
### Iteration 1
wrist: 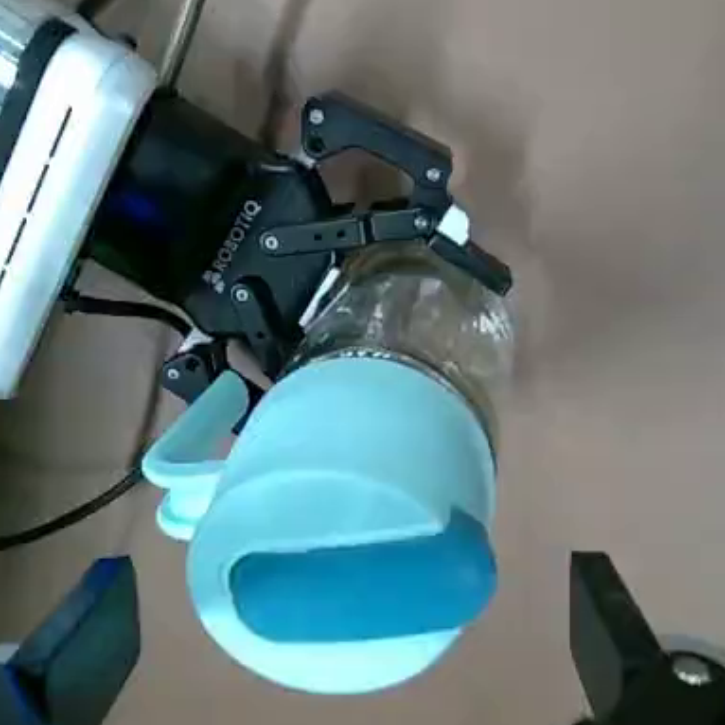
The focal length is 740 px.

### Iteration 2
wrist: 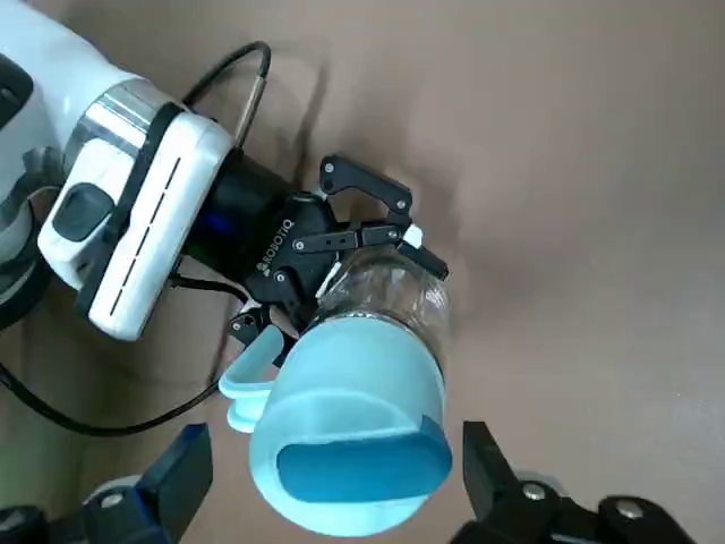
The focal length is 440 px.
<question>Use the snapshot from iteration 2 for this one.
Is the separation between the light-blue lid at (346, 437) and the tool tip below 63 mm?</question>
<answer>yes</answer>
